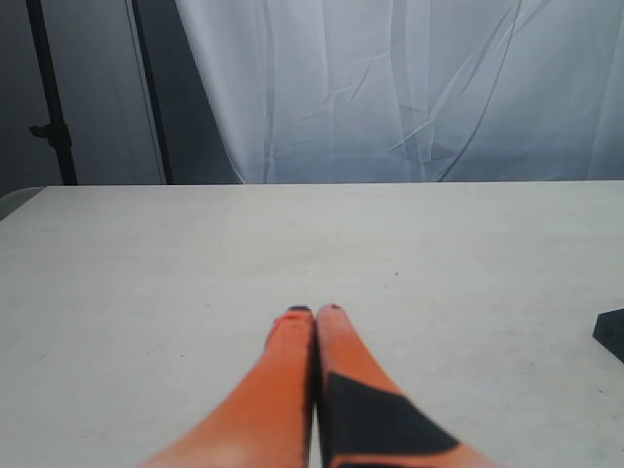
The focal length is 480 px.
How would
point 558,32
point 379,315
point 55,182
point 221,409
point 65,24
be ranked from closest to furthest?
point 221,409
point 379,315
point 558,32
point 65,24
point 55,182

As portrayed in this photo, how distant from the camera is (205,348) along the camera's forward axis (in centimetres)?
40.1

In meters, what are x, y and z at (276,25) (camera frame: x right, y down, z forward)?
(-0.049, -0.266, 0.687)

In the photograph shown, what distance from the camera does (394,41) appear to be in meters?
0.689

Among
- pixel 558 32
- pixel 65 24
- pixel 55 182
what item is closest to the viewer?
pixel 558 32

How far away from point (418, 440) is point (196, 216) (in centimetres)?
57.2

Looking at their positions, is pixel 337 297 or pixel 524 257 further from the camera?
pixel 524 257

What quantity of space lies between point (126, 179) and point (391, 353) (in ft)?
2.839

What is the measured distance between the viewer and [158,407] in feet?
1.146

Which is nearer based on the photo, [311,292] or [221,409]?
[221,409]

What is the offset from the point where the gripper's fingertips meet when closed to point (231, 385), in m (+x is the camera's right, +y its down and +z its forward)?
(-0.062, 0.099, 0.245)

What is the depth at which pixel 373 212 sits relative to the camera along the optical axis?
615 millimetres

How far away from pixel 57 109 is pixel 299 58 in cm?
38.0

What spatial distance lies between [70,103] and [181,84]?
0.772ft

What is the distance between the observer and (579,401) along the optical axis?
1.132ft

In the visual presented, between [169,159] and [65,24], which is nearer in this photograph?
[65,24]

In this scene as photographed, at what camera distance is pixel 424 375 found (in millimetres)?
369

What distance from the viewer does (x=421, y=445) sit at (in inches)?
2.54

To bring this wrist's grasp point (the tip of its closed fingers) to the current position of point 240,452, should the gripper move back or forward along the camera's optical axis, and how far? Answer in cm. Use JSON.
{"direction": "back", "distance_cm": 5.9}

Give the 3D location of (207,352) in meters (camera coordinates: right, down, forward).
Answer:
(-0.085, 0.115, 0.397)

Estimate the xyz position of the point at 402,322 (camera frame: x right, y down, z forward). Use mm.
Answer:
(80, 97, 423)

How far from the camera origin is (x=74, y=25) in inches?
36.68

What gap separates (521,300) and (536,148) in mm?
388

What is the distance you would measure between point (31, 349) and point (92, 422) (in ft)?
0.364

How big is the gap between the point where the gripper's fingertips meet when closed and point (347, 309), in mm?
329

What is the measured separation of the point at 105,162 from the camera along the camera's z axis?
1.066 m

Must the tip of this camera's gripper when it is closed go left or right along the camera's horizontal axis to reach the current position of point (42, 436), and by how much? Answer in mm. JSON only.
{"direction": "left", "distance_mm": 185}
